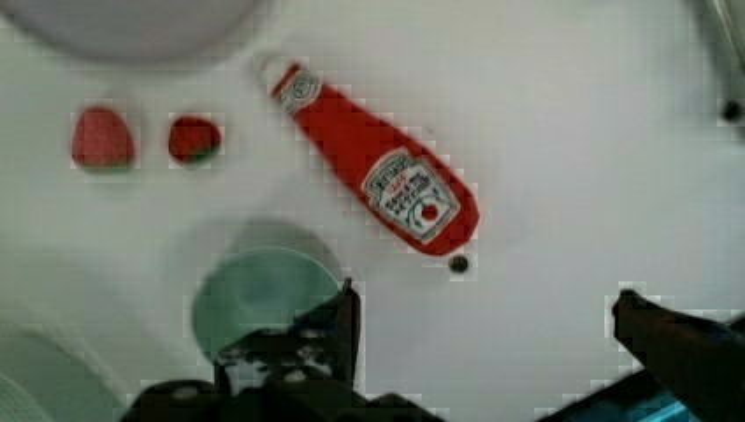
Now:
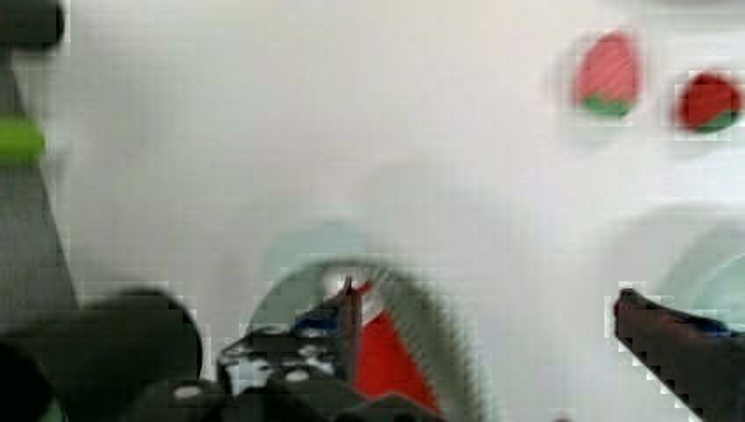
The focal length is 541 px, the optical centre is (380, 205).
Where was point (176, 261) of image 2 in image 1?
[670, 225]
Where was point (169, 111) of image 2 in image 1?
[623, 111]
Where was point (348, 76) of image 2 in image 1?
out of view
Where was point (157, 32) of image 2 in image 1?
[595, 58]
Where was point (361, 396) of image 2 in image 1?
on the gripper
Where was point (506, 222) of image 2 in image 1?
out of view
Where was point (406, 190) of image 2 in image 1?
out of view
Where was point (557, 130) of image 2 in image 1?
out of view
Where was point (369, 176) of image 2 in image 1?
out of view
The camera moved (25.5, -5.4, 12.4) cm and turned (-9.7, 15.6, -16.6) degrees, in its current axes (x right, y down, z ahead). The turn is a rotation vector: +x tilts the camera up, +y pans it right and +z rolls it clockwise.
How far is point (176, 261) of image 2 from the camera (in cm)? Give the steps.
Same point in image 1: (670, 225)
Lens distortion: small
With the camera's turn undone = (670, 225) rotated by (9.7, -15.6, 16.6) degrees = (499, 191)
Shift in x = 499 - 176 = 323 px
Pixels from centre = 499 - 380 = 119 px
Depth = (focal length * move right - pixels from centre * move ahead) / shift = (541 * 25.5 - 119 * 12.4) / 323 = (13795.5 - 1475.6) / 323 = 12319.9 / 323 = 38.1 cm
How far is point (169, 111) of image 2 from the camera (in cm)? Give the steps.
Same point in image 1: (623, 111)
Lens distortion: small
With the camera's turn undone = (623, 111) rotated by (9.7, -15.6, 16.6) degrees = (496, 76)
Shift in x = 496 - 169 = 327 px
Pixels from centre = 496 - 380 = 116 px
Depth = (focal length * move right - pixels from centre * move ahead) / shift = (541 * 25.5 - 116 * 12.4) / 327 = (13795.5 - 1438.4) / 327 = 12357.1 / 327 = 37.8 cm
